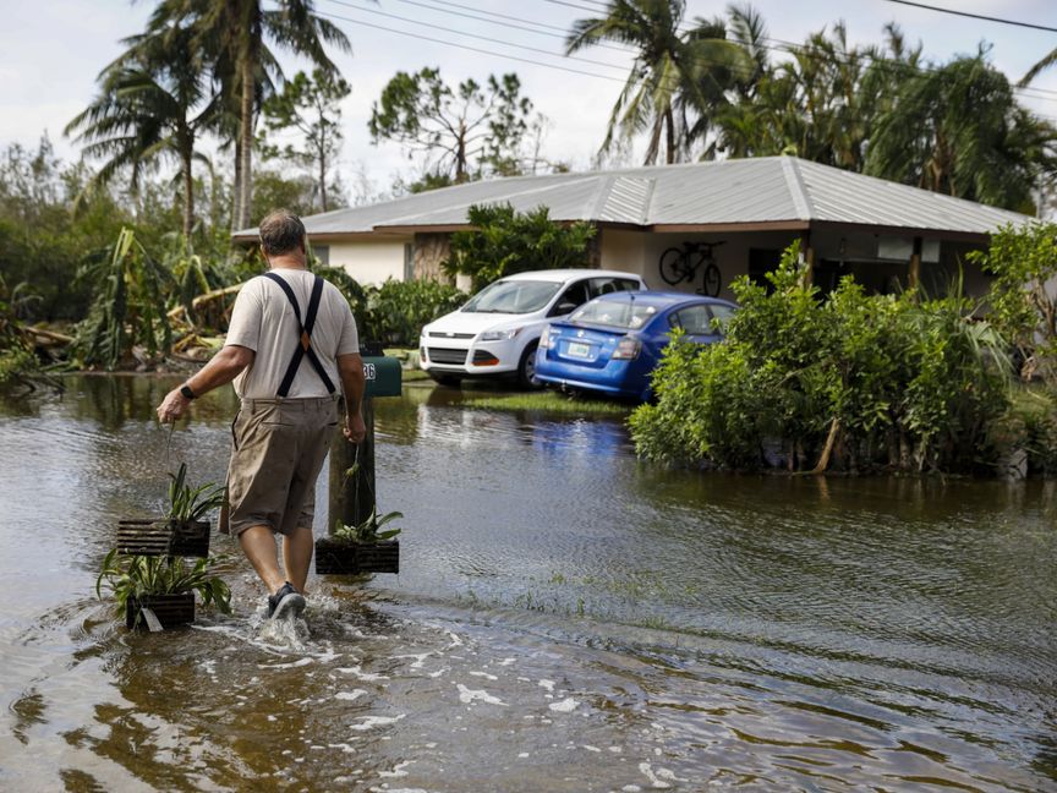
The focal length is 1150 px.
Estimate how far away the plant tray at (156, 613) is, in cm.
529.7
